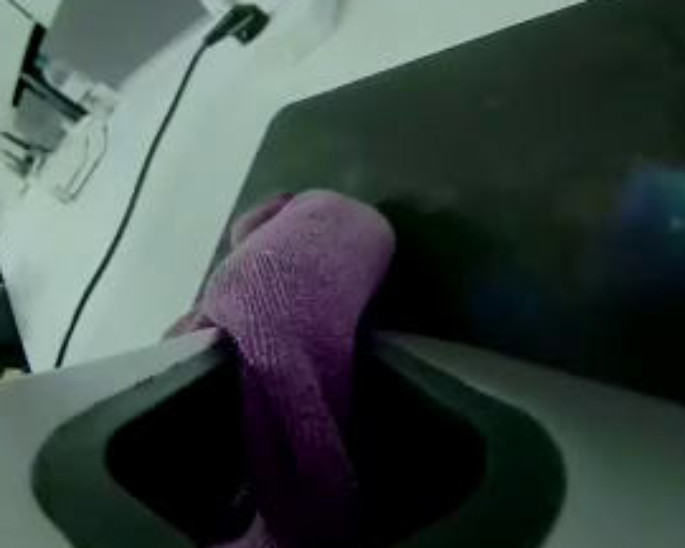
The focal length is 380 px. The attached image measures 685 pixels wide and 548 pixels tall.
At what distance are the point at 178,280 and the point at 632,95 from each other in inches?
10.38

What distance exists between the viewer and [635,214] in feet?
0.318

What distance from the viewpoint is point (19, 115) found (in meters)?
1.285

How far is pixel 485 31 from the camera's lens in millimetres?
161

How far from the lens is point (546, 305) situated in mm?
108

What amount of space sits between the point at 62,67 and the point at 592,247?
1.012 metres

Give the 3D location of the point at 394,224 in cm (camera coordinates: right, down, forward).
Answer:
(2.0, -1.9, 15.1)

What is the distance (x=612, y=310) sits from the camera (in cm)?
9.6

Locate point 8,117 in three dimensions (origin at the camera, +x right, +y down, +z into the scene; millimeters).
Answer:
(-2505, -960, 2106)

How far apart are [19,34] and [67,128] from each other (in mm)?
567

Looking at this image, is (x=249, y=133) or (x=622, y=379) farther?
(x=249, y=133)

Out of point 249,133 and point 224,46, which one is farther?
point 224,46

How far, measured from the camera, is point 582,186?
0.357 ft

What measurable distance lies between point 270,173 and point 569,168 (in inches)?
6.35

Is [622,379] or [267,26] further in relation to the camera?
[267,26]

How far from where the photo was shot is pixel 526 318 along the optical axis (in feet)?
0.363

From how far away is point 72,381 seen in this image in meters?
0.072
